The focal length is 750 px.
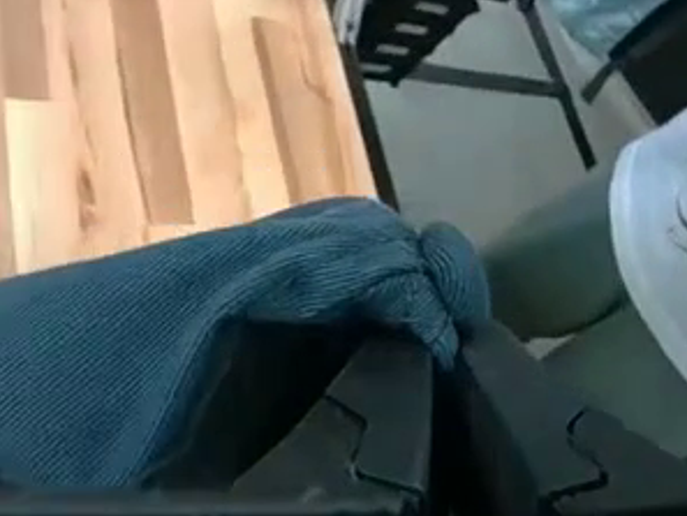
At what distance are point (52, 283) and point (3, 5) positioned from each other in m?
0.573

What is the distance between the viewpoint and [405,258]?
3.70 inches

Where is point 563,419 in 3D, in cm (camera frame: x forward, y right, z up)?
(7.1, 2.1, -1.5)

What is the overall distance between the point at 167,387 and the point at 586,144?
2.293m

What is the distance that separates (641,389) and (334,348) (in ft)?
2.616

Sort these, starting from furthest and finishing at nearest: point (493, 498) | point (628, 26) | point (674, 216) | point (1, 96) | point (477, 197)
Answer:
1. point (628, 26)
2. point (477, 197)
3. point (674, 216)
4. point (1, 96)
5. point (493, 498)

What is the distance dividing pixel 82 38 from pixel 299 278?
589 mm

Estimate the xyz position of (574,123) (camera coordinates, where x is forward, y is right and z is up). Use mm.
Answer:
(2247, 707, 410)

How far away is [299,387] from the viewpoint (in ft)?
0.314

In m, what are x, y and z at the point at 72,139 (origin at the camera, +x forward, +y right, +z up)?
(0.571, -0.205, 0.090)

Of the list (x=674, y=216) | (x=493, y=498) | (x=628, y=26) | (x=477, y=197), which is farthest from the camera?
(x=628, y=26)

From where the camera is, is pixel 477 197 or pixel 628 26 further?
pixel 628 26

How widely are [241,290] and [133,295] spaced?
15mm

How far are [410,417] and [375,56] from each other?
954 mm

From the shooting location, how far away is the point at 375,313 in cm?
9.1

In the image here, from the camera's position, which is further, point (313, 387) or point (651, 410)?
point (651, 410)

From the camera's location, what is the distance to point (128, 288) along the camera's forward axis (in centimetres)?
9.5

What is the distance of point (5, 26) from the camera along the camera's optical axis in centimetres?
57.9

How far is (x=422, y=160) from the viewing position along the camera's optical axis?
186.0cm

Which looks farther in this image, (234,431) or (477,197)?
(477,197)

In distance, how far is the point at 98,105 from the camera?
59.4 cm

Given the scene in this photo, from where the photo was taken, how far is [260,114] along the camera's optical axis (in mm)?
672

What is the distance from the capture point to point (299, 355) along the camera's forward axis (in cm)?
9.4
